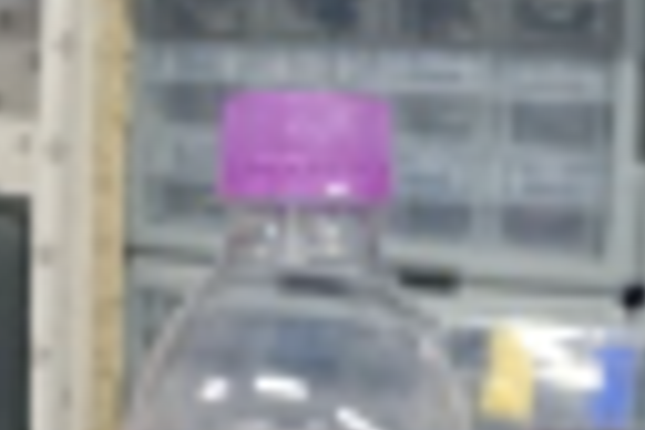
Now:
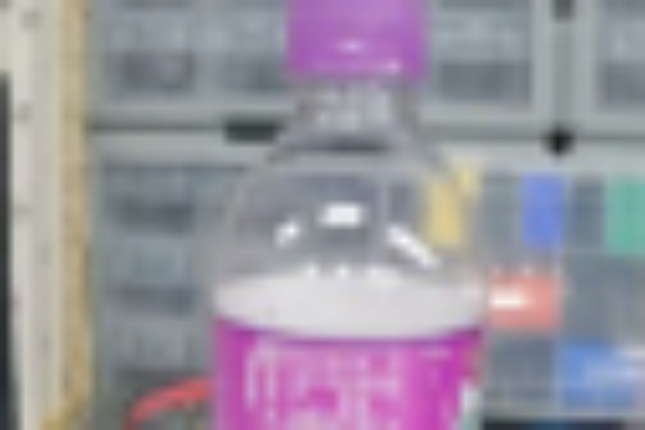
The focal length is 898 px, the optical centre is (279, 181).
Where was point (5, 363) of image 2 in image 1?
out of view
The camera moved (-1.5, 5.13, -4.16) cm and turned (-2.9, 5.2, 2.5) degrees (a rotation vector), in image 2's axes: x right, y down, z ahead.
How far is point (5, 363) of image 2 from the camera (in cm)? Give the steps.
Same point in image 1: out of view, so can't triangulate
Depth: about 46.8 cm
